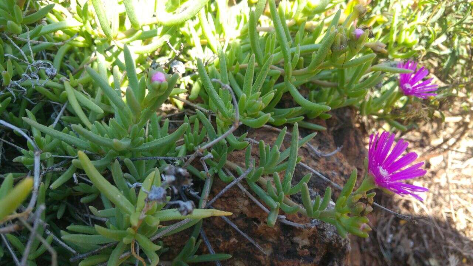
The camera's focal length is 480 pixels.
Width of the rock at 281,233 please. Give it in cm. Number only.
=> 14.0
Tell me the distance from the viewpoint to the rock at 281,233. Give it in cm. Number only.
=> 33.4
